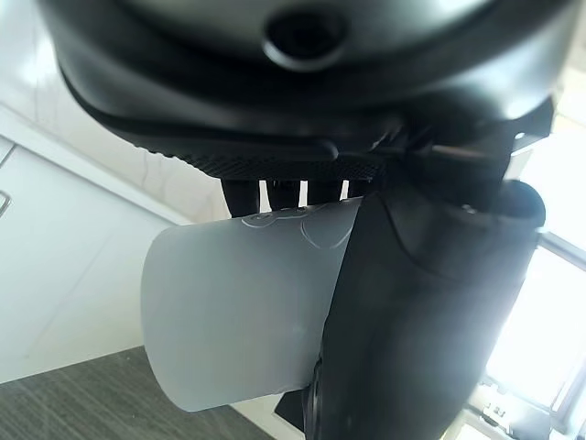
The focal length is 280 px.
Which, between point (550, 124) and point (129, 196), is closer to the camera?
point (550, 124)

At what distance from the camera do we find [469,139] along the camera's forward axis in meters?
0.06

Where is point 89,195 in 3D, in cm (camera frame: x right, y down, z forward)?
(-61.3, -10.2, 78.1)

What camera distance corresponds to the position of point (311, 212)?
102 millimetres

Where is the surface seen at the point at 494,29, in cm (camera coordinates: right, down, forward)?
(3.4, -3.6, 4.9)

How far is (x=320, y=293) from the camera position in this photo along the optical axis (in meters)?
0.09

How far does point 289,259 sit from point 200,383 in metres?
0.05

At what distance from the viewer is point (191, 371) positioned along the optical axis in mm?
94

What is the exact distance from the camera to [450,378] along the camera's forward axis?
7.2cm

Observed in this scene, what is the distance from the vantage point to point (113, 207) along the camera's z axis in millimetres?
874

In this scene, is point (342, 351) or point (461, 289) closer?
point (461, 289)

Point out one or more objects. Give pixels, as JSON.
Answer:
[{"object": "cup", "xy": [233, 316]}]

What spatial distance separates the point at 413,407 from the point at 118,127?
0.330ft

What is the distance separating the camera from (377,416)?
7.9 cm

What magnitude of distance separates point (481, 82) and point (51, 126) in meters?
0.90

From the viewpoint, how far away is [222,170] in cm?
8.3

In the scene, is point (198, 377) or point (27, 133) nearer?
point (198, 377)

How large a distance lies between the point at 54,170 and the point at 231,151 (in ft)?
2.81
